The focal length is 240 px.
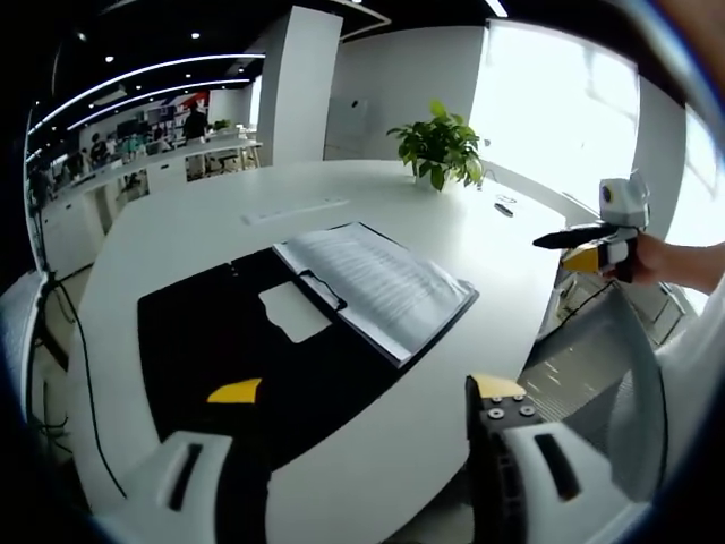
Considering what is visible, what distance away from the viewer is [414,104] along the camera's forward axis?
7.801ft

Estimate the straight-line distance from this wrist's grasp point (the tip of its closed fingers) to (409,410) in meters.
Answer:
0.134

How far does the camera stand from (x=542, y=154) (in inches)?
64.87

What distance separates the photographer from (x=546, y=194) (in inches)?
67.18

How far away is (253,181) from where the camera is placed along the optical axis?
0.764 m

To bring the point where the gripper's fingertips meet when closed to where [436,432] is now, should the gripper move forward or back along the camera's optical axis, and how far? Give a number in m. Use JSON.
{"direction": "forward", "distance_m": 0.076}

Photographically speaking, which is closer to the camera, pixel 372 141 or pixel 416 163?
pixel 416 163

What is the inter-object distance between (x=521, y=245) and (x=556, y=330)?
0.416 meters

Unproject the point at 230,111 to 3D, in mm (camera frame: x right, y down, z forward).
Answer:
(-3799, -4510, 4764)

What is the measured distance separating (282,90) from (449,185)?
90.77 inches

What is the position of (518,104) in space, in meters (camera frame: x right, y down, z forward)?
(1.545, -1.698, 1.594)

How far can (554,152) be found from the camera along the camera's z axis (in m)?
1.540

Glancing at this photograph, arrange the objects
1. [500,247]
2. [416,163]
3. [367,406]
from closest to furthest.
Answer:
1. [367,406]
2. [500,247]
3. [416,163]

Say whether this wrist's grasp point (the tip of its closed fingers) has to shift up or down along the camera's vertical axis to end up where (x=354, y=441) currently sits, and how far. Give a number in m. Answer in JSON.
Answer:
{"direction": "down", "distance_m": 0.097}

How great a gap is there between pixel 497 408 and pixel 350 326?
0.231 meters

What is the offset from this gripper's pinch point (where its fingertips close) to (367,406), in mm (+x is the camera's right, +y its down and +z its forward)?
(-2, 75, 96)

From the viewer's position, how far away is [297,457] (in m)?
0.158

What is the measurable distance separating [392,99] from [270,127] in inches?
63.16

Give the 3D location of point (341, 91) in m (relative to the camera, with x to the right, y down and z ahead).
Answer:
(-0.387, -2.877, 2.985)

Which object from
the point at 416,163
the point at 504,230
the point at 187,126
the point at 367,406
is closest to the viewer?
the point at 367,406

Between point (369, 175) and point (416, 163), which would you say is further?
point (369, 175)

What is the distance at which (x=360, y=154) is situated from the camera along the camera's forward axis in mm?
3206

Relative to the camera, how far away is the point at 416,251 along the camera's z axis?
0.479 meters

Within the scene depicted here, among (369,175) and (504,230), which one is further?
(369,175)

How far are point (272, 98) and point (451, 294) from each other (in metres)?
2.947

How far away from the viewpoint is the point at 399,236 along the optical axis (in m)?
0.521

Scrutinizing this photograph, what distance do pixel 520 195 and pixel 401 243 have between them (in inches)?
60.46
